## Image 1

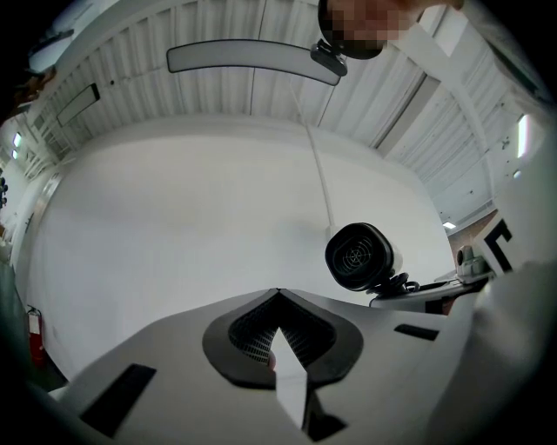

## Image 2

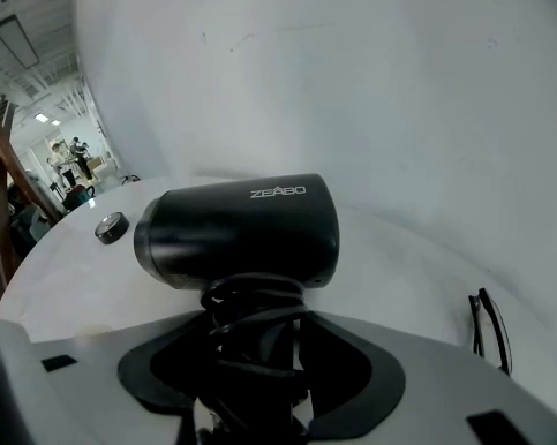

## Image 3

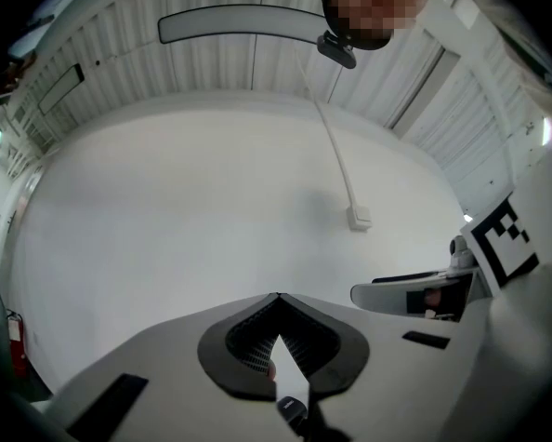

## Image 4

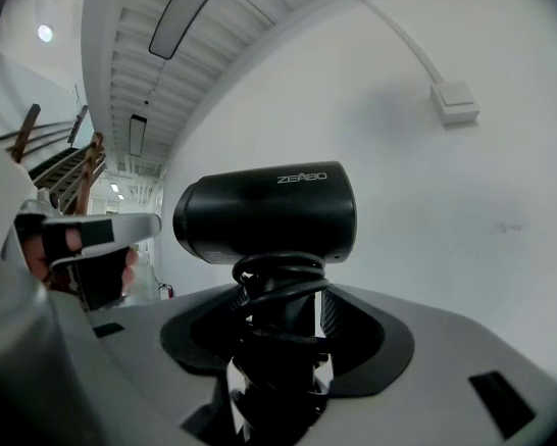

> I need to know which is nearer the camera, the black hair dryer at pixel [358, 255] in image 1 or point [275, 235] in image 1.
black hair dryer at pixel [358, 255] in image 1
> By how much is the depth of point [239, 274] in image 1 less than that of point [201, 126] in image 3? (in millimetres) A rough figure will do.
185
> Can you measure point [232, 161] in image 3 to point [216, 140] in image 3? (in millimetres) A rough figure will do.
188
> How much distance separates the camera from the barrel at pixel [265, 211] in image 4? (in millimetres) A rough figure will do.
91
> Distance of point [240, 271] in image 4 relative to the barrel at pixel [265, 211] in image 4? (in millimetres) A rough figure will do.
42
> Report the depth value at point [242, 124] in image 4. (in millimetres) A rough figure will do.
674
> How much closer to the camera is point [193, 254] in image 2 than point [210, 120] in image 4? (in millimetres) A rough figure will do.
930
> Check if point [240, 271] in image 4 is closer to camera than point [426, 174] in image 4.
yes
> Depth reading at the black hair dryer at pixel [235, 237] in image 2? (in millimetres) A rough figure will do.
90
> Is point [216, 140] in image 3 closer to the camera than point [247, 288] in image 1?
no
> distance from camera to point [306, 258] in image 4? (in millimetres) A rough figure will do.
89
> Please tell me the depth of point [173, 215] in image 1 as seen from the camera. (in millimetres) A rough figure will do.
508
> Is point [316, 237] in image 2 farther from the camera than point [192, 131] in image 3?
no
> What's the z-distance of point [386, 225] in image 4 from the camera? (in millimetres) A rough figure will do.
277
